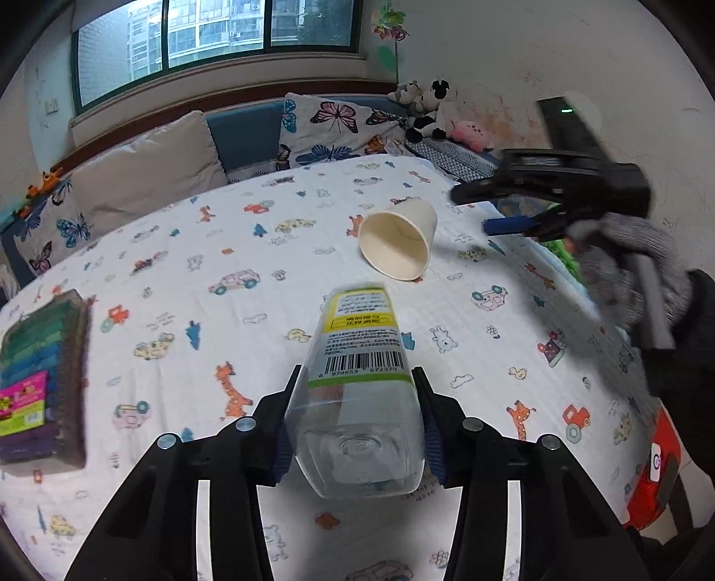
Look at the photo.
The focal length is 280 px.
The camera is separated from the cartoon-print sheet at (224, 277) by 265 millimeters.
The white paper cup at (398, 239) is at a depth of 269 millimeters.
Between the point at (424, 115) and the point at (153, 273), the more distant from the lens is the point at (424, 115).
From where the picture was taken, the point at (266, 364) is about 206 millimeters away.
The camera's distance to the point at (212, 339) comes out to 217 millimeters.
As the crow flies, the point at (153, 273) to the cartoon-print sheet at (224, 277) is 107 millimeters.
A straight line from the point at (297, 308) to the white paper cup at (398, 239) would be 120 millimeters long.
